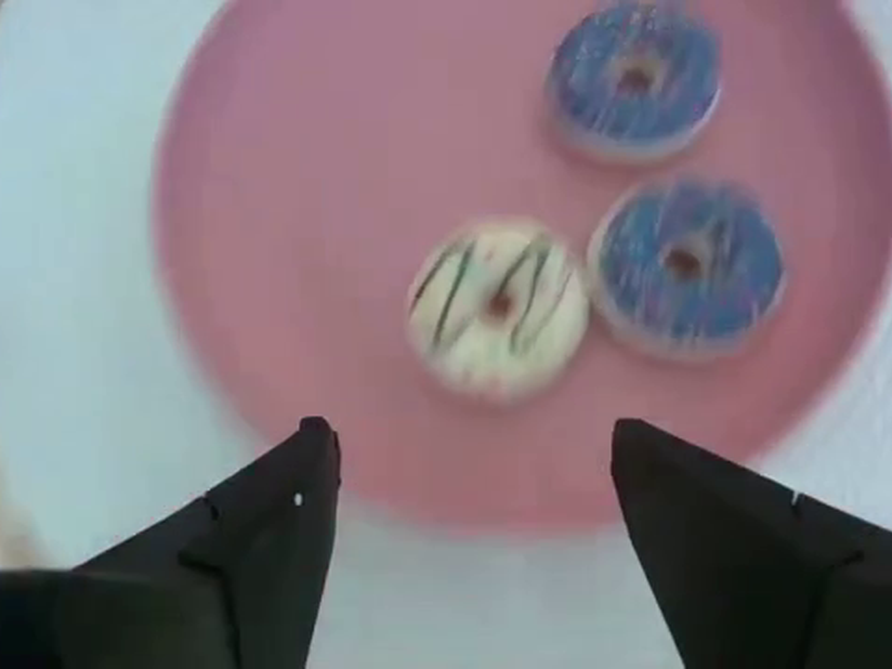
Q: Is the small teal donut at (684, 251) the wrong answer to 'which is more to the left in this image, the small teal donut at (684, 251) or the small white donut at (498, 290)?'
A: yes
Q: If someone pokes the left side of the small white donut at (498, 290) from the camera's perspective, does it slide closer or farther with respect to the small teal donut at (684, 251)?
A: closer
